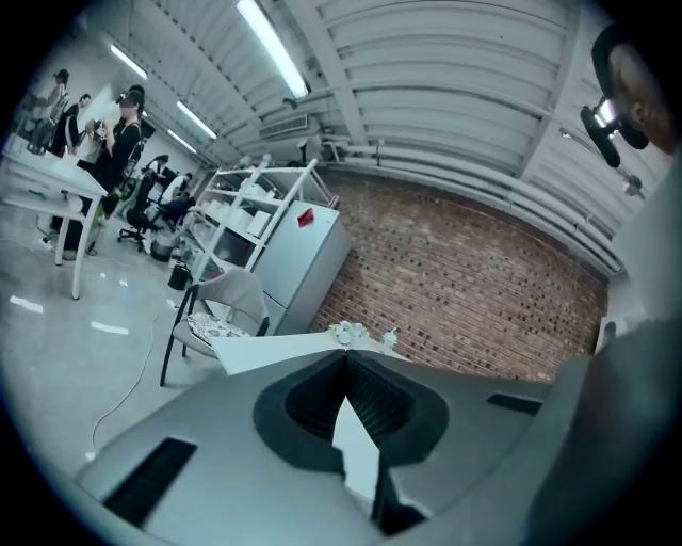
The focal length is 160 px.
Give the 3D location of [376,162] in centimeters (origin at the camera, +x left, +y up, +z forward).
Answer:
(-40.0, 129.3, 170.1)

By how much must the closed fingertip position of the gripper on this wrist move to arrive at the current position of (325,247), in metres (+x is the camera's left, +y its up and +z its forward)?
(0.150, 0.235, 1.165)

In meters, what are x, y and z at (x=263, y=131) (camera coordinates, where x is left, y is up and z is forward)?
(1.343, 2.349, 2.058)

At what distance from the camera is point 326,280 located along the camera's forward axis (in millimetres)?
1537

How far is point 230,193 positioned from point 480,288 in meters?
3.291

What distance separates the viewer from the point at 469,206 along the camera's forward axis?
4.792 ft

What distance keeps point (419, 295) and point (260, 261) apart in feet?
4.890

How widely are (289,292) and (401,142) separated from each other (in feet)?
7.146

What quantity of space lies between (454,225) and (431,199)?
1.339 feet

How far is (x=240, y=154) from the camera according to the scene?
3468 mm

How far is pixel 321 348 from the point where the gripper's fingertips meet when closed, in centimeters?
62.8

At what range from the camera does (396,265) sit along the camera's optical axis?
61.96 inches

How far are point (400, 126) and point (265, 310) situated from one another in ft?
7.635

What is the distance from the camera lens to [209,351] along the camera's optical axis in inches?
22.95

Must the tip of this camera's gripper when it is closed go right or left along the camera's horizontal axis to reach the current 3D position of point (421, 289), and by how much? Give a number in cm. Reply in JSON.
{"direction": "right", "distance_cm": 73.1}

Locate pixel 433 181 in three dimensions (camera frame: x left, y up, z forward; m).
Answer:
(-0.994, 0.983, 1.519)

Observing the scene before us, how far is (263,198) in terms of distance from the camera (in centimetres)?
155.5

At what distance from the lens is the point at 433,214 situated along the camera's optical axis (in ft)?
5.182

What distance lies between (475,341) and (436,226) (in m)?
1.192

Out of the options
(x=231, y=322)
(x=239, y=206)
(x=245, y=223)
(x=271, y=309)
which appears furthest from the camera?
(x=239, y=206)

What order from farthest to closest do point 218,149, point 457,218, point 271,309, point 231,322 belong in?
point 218,149 > point 457,218 > point 231,322 > point 271,309

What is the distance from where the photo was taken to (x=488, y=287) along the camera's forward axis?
47.75 inches

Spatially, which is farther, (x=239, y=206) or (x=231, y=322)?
(x=239, y=206)

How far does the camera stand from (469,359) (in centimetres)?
110.9

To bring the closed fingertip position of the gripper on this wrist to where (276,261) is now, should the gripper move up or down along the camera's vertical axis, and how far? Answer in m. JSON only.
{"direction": "up", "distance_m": 0.126}

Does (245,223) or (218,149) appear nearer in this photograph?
(245,223)

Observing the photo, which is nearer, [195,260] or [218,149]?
[195,260]
